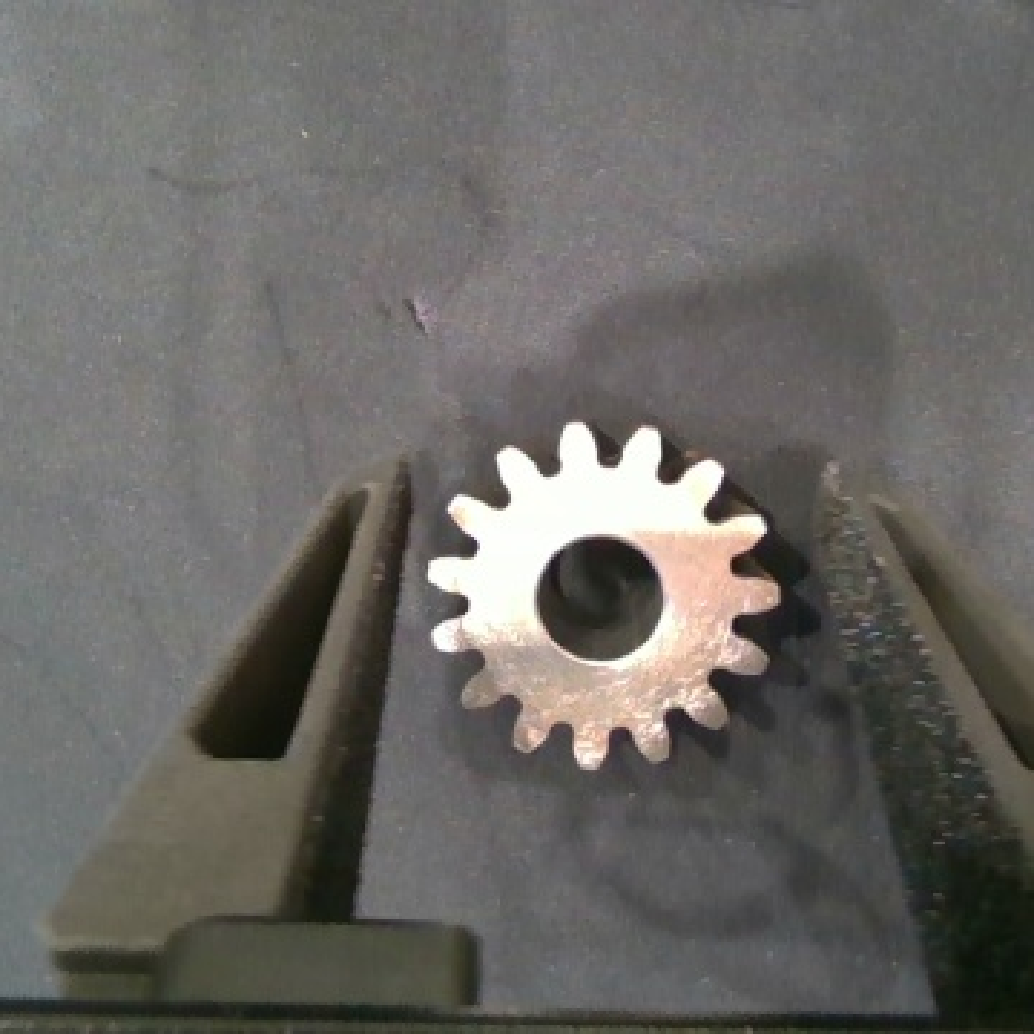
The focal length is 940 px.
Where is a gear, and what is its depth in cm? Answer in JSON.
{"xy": [607, 527], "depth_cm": 11.7}
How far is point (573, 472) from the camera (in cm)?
11.7
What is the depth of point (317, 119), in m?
0.13
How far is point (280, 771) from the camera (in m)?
0.07
